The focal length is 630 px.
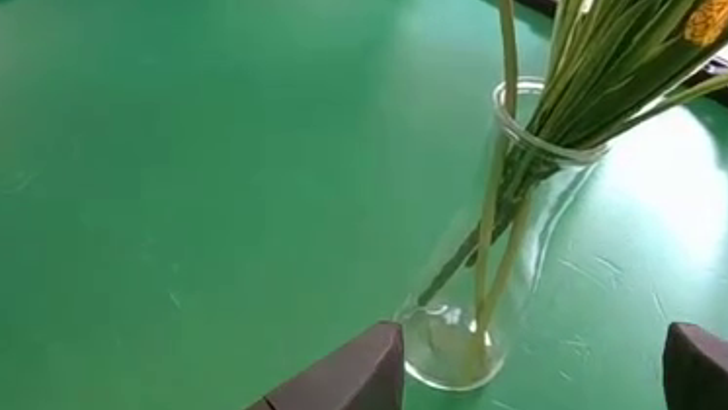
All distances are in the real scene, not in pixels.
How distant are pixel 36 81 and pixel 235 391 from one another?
24.4 centimetres

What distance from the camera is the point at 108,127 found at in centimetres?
39.6

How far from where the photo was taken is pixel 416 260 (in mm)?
362

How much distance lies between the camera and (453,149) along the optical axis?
1.459ft

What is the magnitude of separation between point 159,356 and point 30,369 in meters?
0.05

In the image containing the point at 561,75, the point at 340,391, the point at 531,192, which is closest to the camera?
the point at 340,391

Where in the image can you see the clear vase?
(483, 258)

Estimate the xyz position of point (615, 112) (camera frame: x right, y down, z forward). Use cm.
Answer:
(7.5, -2.8, 18.2)

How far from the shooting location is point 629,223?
0.42m

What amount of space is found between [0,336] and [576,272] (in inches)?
11.73

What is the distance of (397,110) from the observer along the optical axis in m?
0.47

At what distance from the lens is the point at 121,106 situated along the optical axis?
41.3 centimetres

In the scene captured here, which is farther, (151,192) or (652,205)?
(652,205)

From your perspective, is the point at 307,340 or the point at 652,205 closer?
the point at 307,340

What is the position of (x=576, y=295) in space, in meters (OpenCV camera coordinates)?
(0.128, 0.054, 0.363)

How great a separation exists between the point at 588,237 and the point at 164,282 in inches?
10.19

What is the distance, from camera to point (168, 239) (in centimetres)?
34.2

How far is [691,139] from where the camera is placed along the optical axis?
528 mm
